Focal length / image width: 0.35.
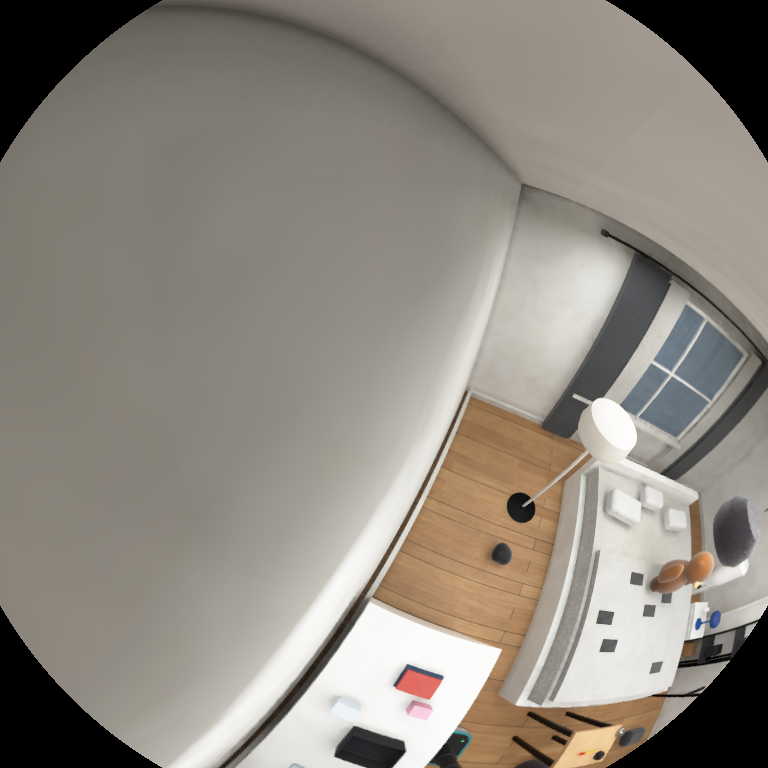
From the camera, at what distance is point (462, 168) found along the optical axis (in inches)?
9.19

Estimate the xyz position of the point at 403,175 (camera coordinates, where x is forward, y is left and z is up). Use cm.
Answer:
(14.0, -1.3, 13.9)

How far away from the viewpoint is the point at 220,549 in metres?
0.111

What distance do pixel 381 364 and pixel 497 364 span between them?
10.538ft

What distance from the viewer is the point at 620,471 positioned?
1964 millimetres

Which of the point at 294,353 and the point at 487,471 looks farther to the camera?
the point at 487,471

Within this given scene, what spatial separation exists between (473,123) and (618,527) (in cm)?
307.0

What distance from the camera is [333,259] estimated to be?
12.2 centimetres

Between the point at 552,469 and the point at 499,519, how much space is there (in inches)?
40.54

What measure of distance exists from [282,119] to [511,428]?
11.935 ft

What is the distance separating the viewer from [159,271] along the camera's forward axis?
5.1 cm

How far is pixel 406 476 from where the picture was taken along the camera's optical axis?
0.824 m

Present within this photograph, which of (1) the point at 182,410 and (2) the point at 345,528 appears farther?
(2) the point at 345,528

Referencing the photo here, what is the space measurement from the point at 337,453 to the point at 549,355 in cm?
313.8

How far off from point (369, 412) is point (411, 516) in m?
2.454

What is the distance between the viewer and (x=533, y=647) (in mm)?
1228

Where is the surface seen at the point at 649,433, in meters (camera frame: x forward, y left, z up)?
(2.157, -3.379, -0.630)

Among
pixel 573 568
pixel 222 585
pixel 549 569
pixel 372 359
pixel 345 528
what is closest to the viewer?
pixel 222 585

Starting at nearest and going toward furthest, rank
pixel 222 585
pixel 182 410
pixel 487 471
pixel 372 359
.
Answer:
pixel 182 410, pixel 222 585, pixel 372 359, pixel 487 471

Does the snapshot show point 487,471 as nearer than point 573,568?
No

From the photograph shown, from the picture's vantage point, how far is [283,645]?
0.302 metres

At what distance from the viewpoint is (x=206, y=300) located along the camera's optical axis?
0.231 feet

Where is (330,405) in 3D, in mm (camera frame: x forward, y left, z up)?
(179, 36, -15)
